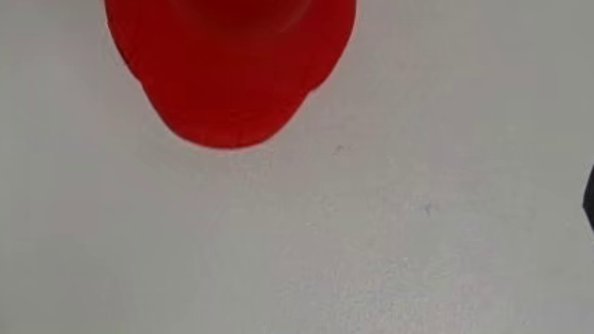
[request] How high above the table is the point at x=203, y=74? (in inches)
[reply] roughly 1.1 inches
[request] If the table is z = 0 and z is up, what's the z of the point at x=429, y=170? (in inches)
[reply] roughly 0.0 inches
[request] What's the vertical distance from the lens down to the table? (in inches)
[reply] roughly 7.4 inches
